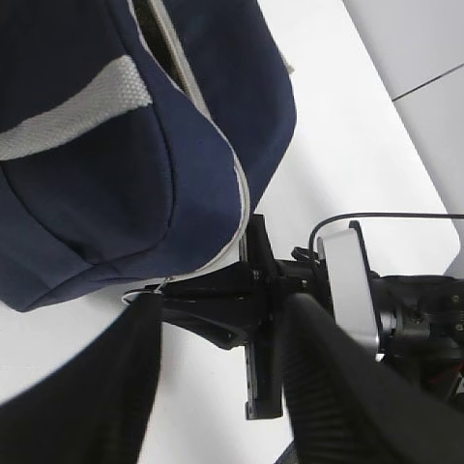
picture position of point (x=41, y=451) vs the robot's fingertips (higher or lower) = lower
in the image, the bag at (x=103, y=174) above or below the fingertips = above
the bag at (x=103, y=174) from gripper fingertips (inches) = 4
